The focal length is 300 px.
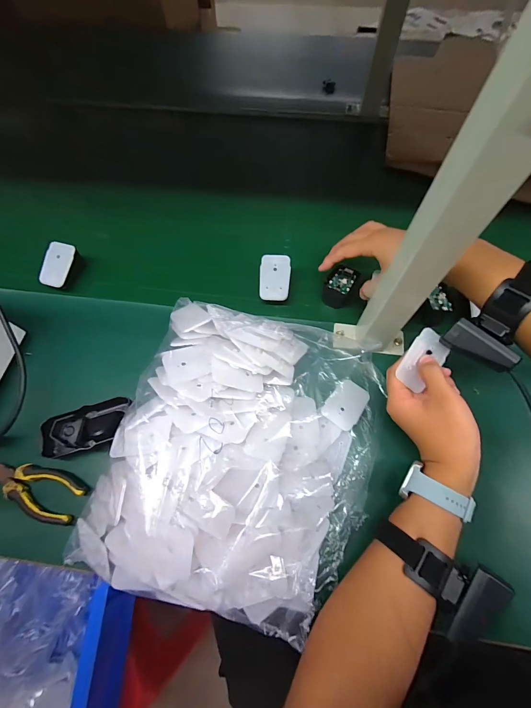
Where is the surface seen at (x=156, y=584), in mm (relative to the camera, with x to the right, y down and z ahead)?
(-101, 214, 282)

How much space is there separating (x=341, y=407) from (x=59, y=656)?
23.39 inches

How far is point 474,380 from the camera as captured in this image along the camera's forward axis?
406 millimetres

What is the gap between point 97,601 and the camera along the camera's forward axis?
0.427 metres

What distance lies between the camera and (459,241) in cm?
23.8

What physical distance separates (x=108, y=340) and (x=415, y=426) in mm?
483

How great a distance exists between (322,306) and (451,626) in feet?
1.253

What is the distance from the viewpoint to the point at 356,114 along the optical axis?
649 mm

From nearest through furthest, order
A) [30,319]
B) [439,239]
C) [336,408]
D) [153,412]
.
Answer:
[439,239] < [153,412] < [336,408] < [30,319]

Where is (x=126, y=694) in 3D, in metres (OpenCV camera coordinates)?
(-0.228, 0.557, 0.497)

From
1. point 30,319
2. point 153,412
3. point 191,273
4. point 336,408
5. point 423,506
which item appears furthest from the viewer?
point 191,273

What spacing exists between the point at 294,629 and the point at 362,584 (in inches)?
2.97

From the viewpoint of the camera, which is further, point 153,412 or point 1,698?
point 1,698

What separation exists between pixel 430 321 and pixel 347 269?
0.143 metres

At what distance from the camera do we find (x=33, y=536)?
0.379 m

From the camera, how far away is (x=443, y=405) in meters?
0.304

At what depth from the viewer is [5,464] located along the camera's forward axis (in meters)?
0.370

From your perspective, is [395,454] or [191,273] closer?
[395,454]

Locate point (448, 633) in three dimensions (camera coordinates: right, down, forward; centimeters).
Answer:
(16.1, 24.7, 26.8)

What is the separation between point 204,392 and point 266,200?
54.0 cm

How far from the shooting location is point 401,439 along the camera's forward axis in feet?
1.243

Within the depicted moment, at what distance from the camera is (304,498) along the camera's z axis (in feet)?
1.130

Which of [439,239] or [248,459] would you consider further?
[248,459]
